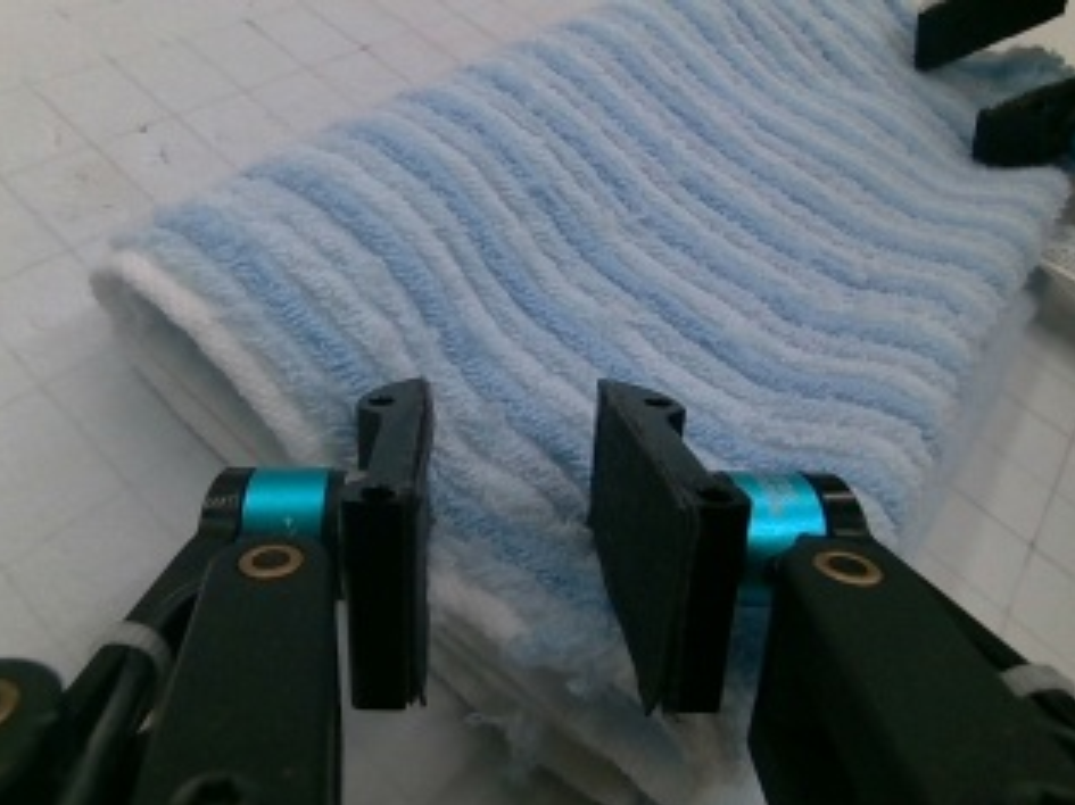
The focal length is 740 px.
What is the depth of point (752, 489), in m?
0.078
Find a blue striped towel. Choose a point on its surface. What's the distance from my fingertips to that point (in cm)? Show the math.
Where the fingertips would meet: at (503, 458), depth ~ 11.4 cm
Blue striped towel: at (677, 206), depth ~ 17.8 cm
Forward = object depth - fingertip depth = 17.8 - 11.4 = 6.4 cm
Right of the fingertips ~ 4.7 cm
Down from the fingertips ~ -5.6 cm
Straight-line distance = sqrt(forward**2 + right**2 + down**2) = sqrt(6.4**2 + 4.7**2 + (-5.6)**2) = 9.7 cm
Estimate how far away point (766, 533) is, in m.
0.074
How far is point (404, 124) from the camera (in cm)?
14.5
